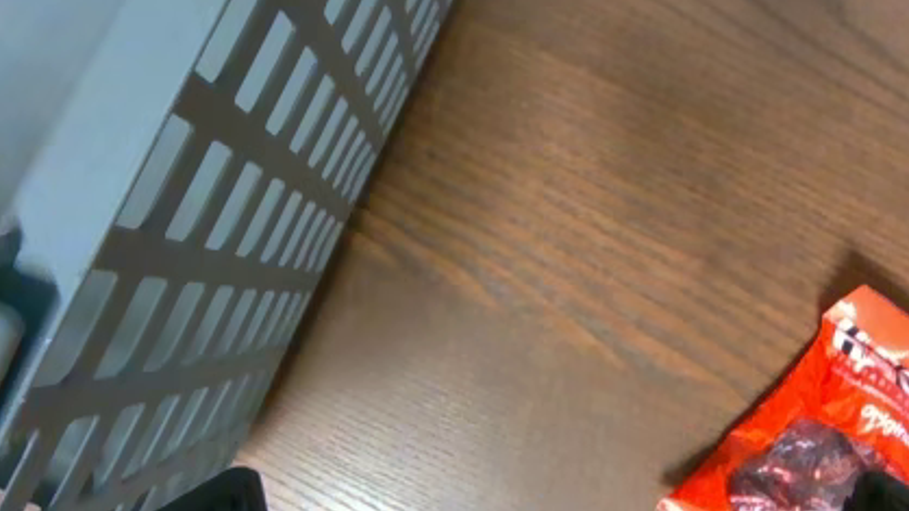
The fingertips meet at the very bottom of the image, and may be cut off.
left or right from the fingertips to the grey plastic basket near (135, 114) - Left
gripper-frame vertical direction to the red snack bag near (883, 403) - Down
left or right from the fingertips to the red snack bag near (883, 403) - Right
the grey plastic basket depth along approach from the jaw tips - 4.7 cm
